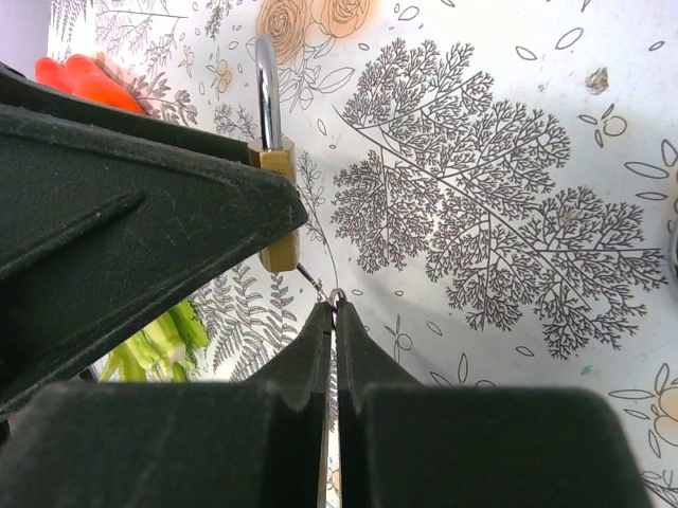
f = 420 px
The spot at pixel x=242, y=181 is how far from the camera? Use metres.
Around 0.092 metres.
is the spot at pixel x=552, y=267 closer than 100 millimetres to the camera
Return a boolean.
False
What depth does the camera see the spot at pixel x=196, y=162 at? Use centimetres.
Somewhere near 8.8 centimetres.
